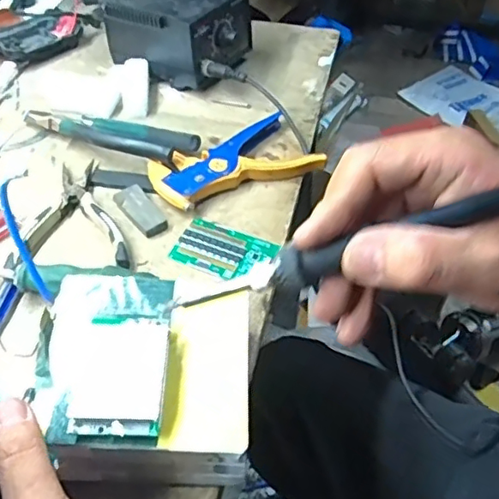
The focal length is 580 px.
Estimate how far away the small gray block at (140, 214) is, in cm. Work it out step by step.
Endpoints: (124, 189), (161, 233)
Real span ≈ 5.4 cm
Span in pixels = √((161 - 124)² + (233 - 189)²) = 57 px
Depth = focal length · real span / span in pixels = 580 · 5.4 / 57 = 54.9 cm
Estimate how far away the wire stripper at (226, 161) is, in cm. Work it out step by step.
Endpoints: (174, 207), (325, 154)
Real span ≈ 16.1 cm
Span in pixels = √((325 - 174)² + (207 - 154)²) = 160 px
Depth = focal length · real span / span in pixels = 580 · 16.1 / 160 = 58.4 cm
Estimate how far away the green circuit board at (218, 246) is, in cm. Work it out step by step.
Endpoints: (183, 230), (271, 260)
Real span ≈ 8.1 cm
Span in pixels = √((271 - 183)² + (260 - 230)²) = 93 px
Depth = focal length · real span / span in pixels = 580 · 8.1 / 93 = 50.5 cm
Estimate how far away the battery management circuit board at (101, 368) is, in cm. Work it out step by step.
Endpoints: (109, 275), (109, 440)
Real span ≈ 10.4 cm
Span in pixels = 440 - 275 = 165 px
Depth = focal length · real span / span in pixels = 580 · 10.4 / 165 = 36.6 cm
